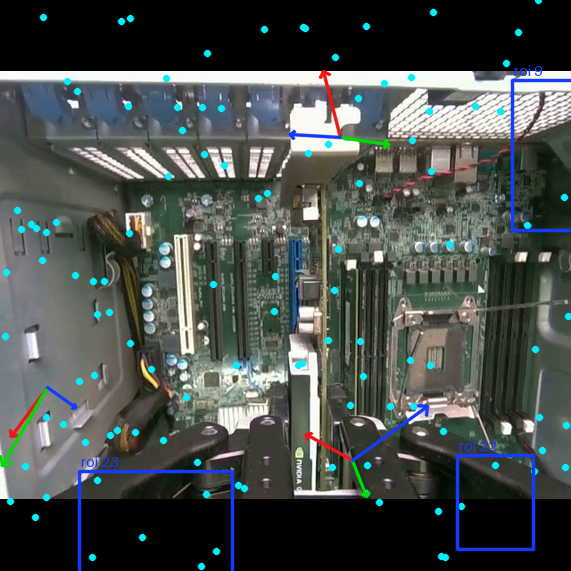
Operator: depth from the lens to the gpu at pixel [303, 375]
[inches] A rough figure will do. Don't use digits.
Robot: five inches
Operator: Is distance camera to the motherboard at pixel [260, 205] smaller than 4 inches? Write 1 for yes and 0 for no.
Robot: 0
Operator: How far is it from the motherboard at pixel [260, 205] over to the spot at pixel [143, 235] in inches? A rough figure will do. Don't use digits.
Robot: three inches
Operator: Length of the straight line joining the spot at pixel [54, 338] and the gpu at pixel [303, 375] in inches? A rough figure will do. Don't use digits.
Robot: five inches
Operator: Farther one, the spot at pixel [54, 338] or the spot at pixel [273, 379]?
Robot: the spot at pixel [273, 379]
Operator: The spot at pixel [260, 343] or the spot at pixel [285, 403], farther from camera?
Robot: the spot at pixel [260, 343]
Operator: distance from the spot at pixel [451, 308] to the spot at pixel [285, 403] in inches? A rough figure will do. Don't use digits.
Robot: eight inches
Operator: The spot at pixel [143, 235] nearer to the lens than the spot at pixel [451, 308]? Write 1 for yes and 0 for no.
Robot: 1
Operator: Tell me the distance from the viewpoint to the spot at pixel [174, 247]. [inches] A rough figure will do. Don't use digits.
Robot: ten inches
